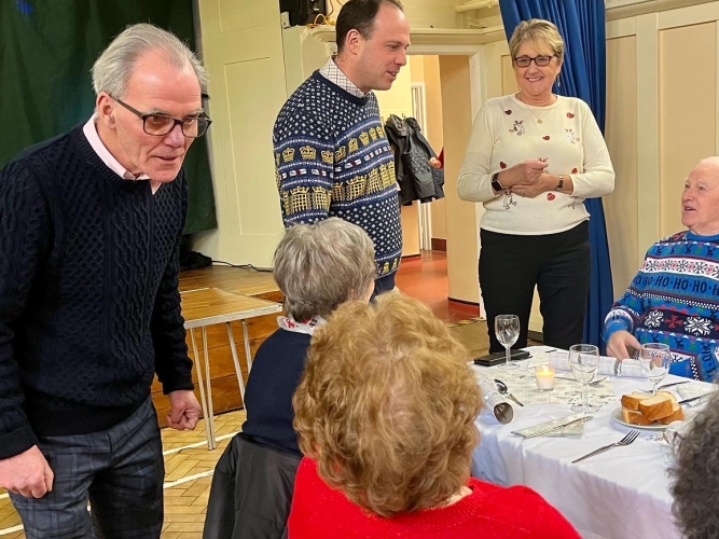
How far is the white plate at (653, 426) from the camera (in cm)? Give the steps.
Endpoints: (611, 414), (689, 419)
Physical size ≈ 16.2 cm
Size in pixels = √((689 − 611)² + (419 − 414)²) = 78 px
Focal length ≈ 790 px
Distance from the camera = focal length × physical size ÷ size in pixels = 790 × 16.2 ÷ 78 = 164.1 cm
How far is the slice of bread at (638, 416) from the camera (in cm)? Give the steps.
Endpoints: (622, 415), (652, 421)
Physical size ≈ 6.4 cm
Size in pixels = √((652 − 622)² + (421 − 415)²) = 31 px
Distance from the camera = focal length × physical size ÷ size in pixels = 790 × 6.4 ÷ 31 = 163.1 cm
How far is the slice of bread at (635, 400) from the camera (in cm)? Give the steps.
Endpoints: (621, 403), (652, 394)
Physical size ≈ 6.8 cm
Size in pixels = √((652 − 621)² + (403 − 394)²) = 32 px
Distance from the camera = focal length × physical size ÷ size in pixels = 790 × 6.8 ÷ 32 = 167.9 cm
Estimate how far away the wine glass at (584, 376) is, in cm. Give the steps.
Endpoints: (584, 343), (584, 412)
Physical size ≈ 15.8 cm
Size in pixels = 412 − 343 = 69 px
Distance from the camera = focal length × physical size ÷ size in pixels = 790 × 15.8 ÷ 69 = 180.9 cm
